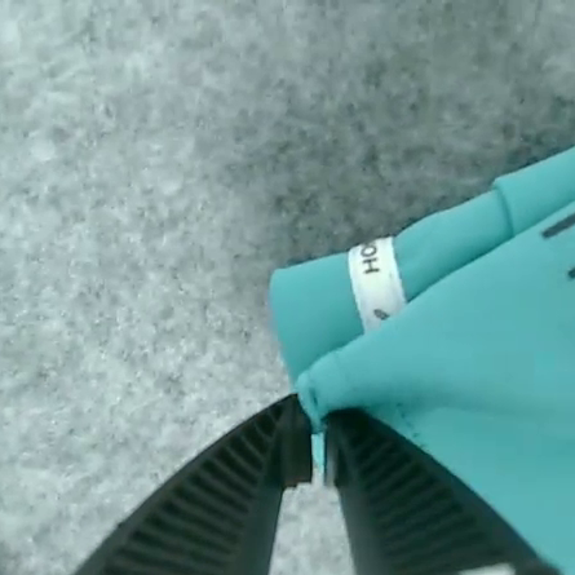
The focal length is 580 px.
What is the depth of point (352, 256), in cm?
12.5
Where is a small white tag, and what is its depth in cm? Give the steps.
Pixel: (375, 277)
Edge pixels: (368, 243), (383, 317)
Apparent span = sqrt((383 - 368)^2 + (317 - 243)^2) = 76 px
Physical span ≈ 1.6 cm
Depth = focal length * physical span / apparent span = 580 * 1.6 / 76 = 12.2 cm
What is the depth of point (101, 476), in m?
0.157
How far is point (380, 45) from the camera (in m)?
0.130
